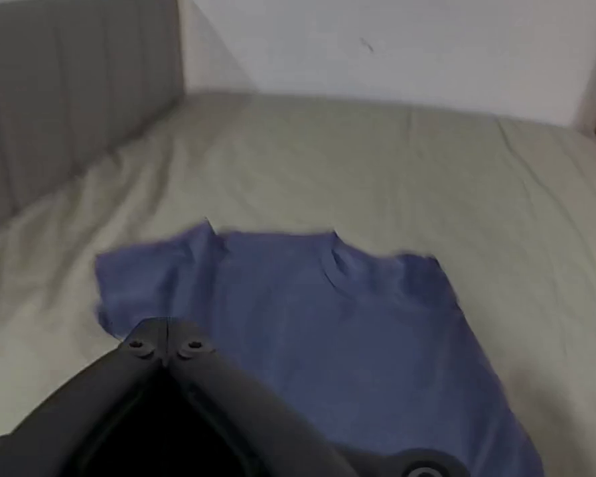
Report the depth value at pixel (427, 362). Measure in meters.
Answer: 0.383 m.
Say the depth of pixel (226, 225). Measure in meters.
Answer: 0.542 m from the camera.
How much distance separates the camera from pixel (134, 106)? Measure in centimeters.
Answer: It's roughly 78.4 cm from the lens.
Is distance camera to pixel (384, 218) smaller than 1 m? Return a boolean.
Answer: true
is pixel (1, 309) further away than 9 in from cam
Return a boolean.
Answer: true
